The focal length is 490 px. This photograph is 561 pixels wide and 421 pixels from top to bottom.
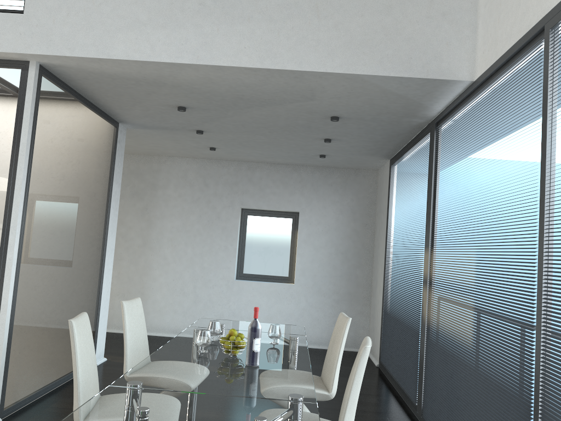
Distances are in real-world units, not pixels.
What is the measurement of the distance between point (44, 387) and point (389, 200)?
438 cm

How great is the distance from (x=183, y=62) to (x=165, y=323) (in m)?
4.73

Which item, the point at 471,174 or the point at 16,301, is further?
the point at 16,301

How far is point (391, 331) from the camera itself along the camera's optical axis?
18.4 ft

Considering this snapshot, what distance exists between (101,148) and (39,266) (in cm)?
156

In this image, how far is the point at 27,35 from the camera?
3588 millimetres

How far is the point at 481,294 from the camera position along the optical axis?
3144 mm

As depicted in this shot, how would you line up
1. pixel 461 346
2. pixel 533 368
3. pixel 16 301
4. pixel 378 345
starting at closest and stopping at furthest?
1. pixel 533 368
2. pixel 461 346
3. pixel 16 301
4. pixel 378 345

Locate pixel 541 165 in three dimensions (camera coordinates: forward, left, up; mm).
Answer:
(2436, -1309, 227)

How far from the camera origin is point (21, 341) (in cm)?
380

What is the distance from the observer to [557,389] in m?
2.16

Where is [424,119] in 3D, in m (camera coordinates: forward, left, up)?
(4.52, -1.34, 0.84)

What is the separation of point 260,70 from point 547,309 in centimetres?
243

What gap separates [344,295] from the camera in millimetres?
7223

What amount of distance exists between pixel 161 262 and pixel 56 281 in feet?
9.92

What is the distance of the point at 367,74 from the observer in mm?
3507

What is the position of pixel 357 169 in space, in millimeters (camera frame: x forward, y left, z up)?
(7347, -1164, 626)

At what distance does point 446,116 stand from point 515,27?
1.33 metres

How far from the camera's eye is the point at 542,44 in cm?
257

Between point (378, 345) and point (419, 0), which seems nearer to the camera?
point (419, 0)

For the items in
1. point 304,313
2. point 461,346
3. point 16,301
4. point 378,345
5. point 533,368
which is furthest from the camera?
point 304,313

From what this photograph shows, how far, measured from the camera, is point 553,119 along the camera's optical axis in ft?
7.75

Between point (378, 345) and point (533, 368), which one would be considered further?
point (378, 345)
